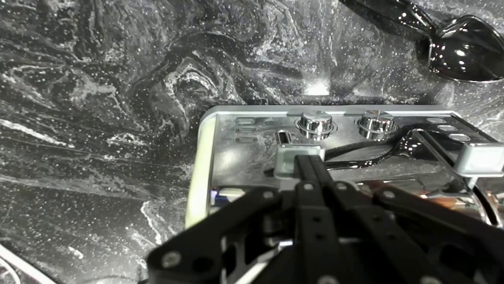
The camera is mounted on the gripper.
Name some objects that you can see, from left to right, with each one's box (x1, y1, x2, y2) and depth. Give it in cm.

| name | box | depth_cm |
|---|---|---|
| silver toy oven | [186, 105, 504, 227] | 25.3 |
| black plastic spoon | [345, 0, 504, 82] | 27.3 |

